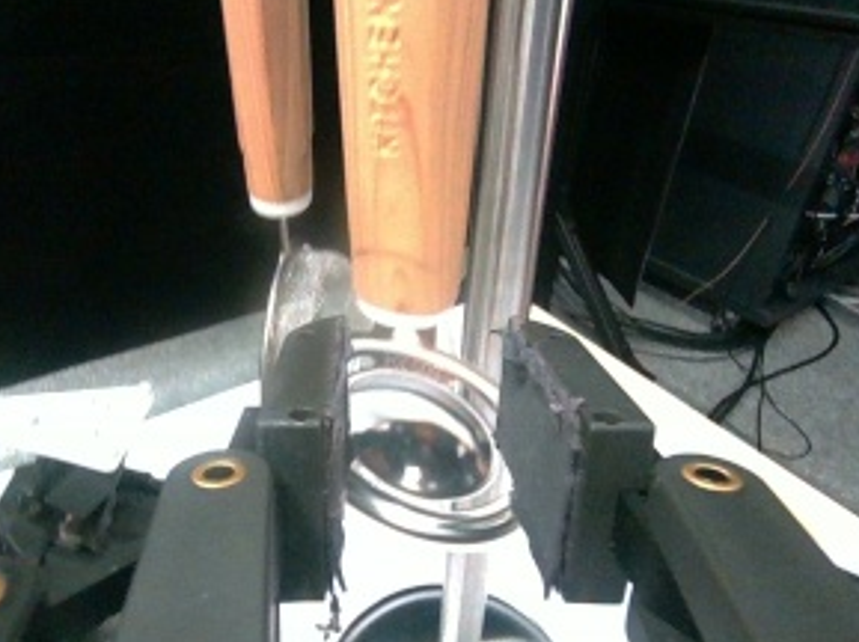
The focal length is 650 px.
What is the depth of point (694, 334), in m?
1.56
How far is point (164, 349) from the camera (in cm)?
139.3
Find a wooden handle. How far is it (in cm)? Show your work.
Location: (271, 31)
Endpoints: (236, 104), (310, 96)
Span in pixels = √((310 − 236)² + (104 − 96)²) = 74 px
True span ≈ 1.7 cm
Depth = focal length × true span ÷ span in pixels = 650 × 1.7 ÷ 74 = 14.9 cm
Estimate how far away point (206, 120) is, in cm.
113.3
